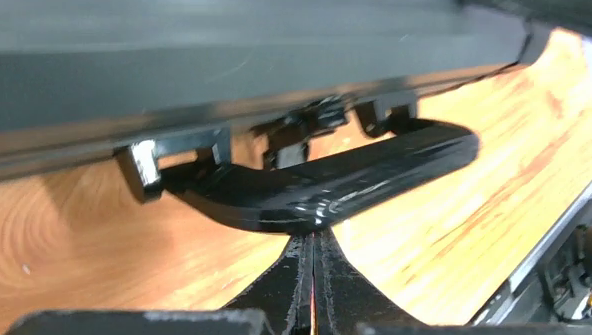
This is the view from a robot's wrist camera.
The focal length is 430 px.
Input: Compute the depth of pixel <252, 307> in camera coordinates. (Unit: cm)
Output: I'd say 7.9 centimetres.
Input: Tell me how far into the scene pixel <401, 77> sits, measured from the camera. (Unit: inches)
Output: It's about 6.1 inches away.
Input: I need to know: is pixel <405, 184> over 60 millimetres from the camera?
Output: yes
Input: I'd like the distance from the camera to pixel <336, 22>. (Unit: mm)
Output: 129 millimetres or so.
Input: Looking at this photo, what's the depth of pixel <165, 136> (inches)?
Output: It's roughly 5.1 inches from the lens.
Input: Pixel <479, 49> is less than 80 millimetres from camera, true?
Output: no
